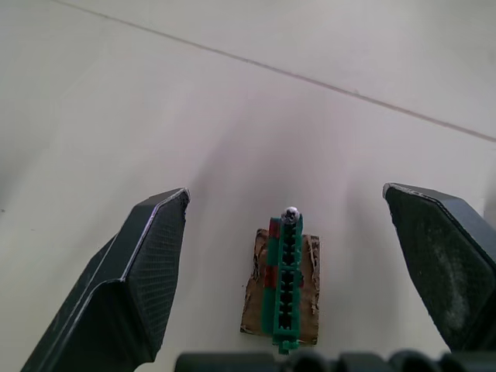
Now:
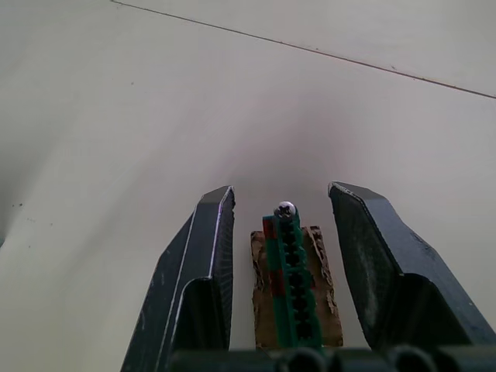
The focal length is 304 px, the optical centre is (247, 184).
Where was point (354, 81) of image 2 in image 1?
[311, 108]
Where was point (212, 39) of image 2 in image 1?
[186, 62]
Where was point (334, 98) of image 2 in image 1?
[293, 123]
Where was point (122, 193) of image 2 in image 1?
[97, 204]
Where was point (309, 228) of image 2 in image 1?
on the gripper
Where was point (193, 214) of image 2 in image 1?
on the gripper
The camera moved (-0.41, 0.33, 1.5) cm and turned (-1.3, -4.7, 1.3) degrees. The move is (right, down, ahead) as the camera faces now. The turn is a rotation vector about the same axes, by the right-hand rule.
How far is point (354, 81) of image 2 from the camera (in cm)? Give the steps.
Same point in image 1: (311, 108)
Lens distortion: small
Without the rotation = (311, 108) rotated by (1.3, 4.7, -1.3) degrees = (336, 97)
Disparity in x = 336 - 354 = -18 px
Pixels from centre = 336 - 247 = 89 px
Depth = (focal length * move right - pixels from centre * move ahead) / disparity = (304 * (-0.41) - 89 * 1.5) / (-18) = (-124.64 - 133.5) / (-18) = -258.14 / (-18) = 14.3 cm
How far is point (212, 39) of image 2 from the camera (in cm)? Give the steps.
Same point in image 1: (186, 62)
Lens distortion: small
Without the rotation = (186, 62) rotated by (1.3, 4.7, -1.3) degrees = (208, 57)
Disparity in y = 57 - 39 = 18 px
Pixels from centre = 57 - 184 = -127 px
Depth = (focal length * move down - pixels from centre * move ahead) / disparity = (304 * 0.33 - (-127) * 1.5) / 18 = (100.32 - (-190.5)) / 18 = 290.82 / 18 = 16.2 cm
